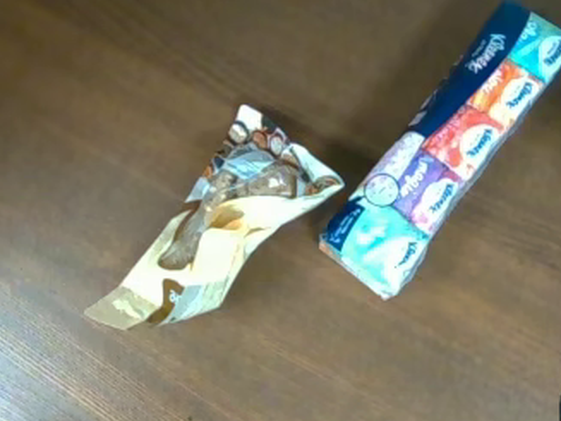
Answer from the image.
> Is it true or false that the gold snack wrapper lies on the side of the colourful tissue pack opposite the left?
False
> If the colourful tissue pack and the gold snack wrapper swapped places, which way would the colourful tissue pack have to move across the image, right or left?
Left
